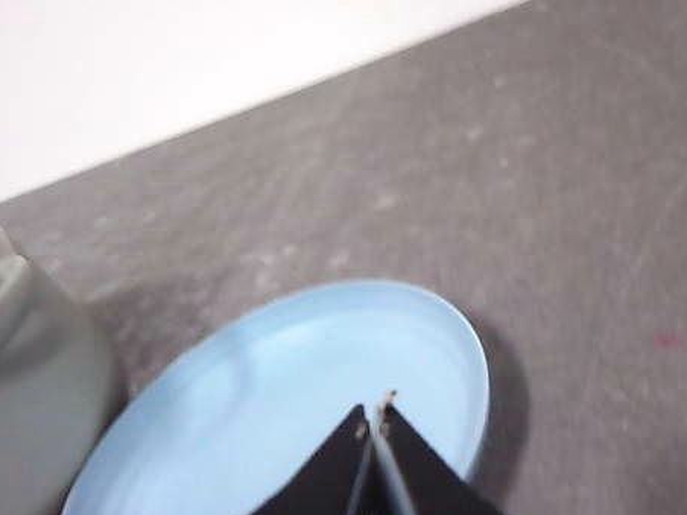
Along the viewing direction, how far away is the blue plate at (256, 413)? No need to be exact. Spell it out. thirty-four centimetres
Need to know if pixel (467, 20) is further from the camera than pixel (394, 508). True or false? true
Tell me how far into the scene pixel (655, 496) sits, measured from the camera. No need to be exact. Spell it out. twenty-two centimetres
